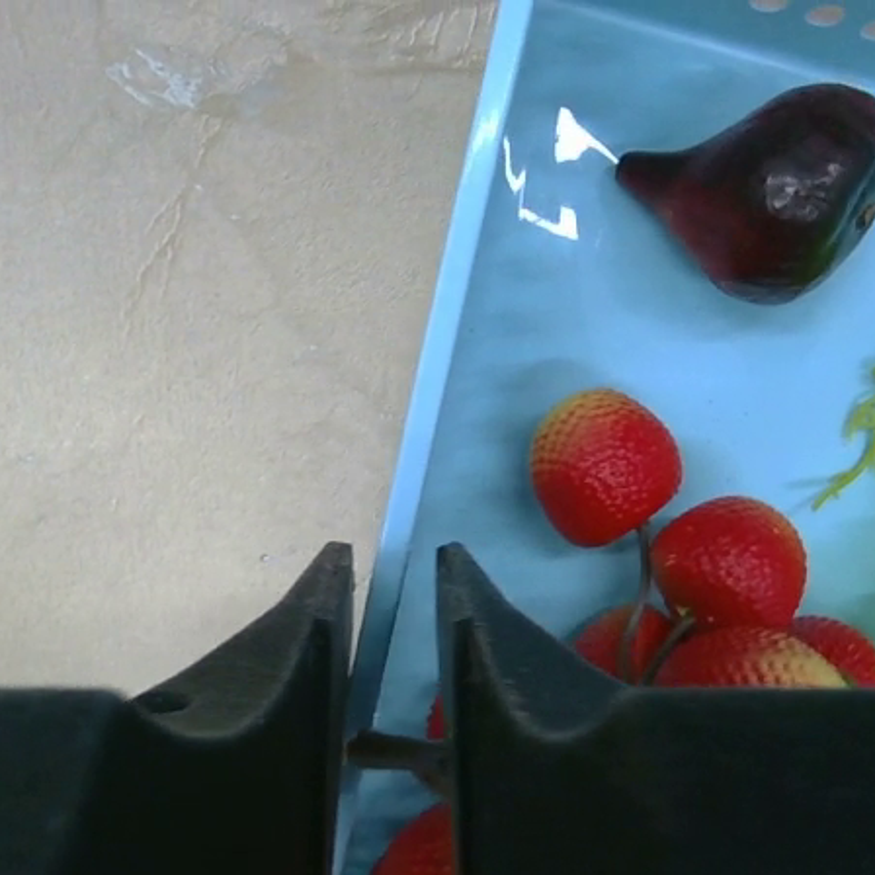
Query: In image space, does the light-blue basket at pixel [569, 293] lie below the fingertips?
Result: no
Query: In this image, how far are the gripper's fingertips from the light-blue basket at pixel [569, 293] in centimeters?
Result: 10.4
